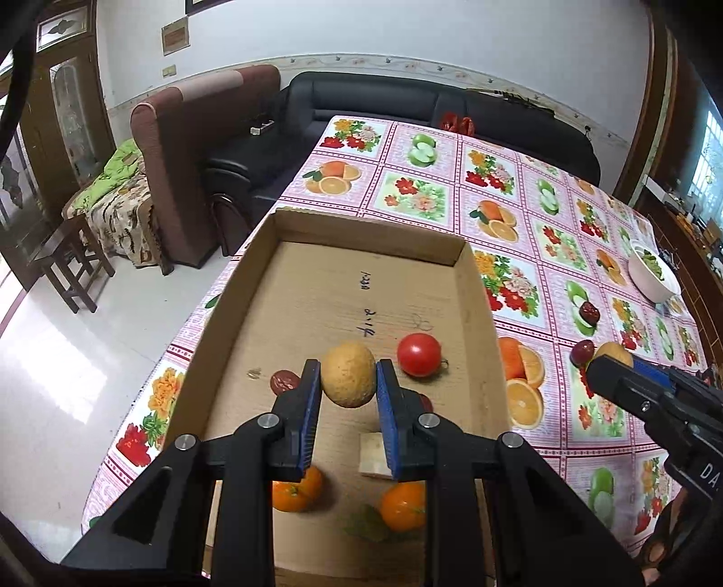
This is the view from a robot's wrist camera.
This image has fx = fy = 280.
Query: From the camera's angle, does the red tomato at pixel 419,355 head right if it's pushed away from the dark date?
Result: yes
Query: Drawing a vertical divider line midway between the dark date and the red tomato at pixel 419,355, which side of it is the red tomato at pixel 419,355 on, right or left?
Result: right
